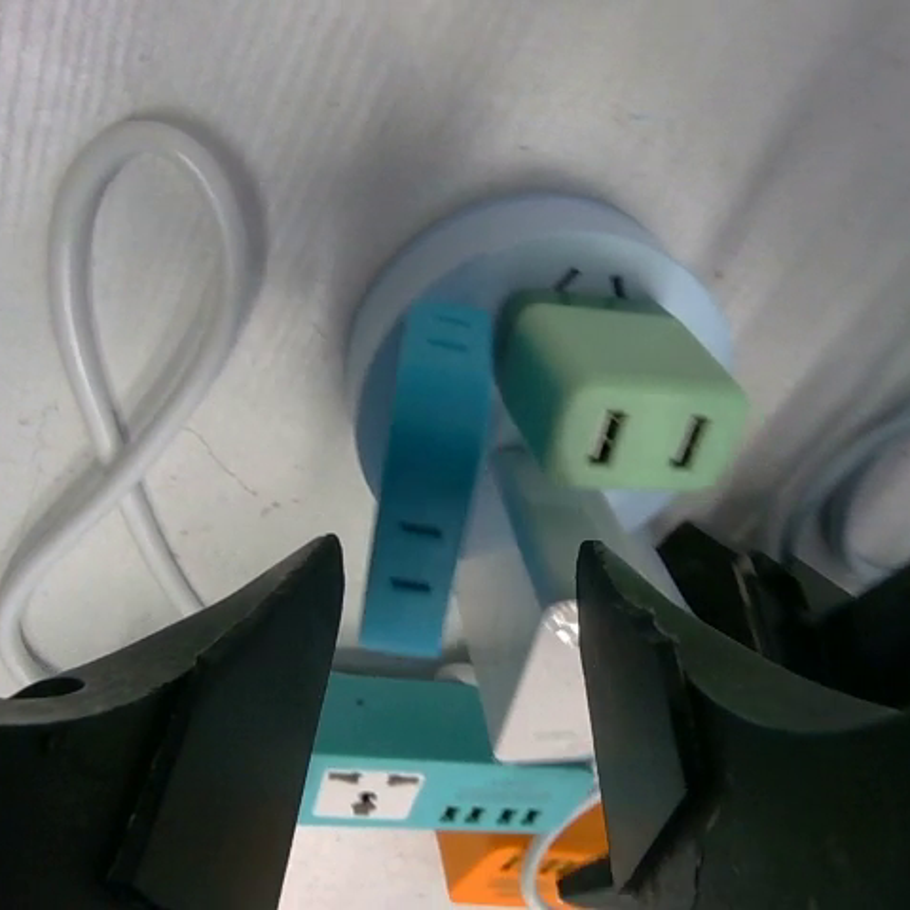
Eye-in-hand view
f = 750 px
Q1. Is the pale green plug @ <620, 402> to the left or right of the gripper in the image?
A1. right

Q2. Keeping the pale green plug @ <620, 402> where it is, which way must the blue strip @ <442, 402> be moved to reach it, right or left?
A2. right

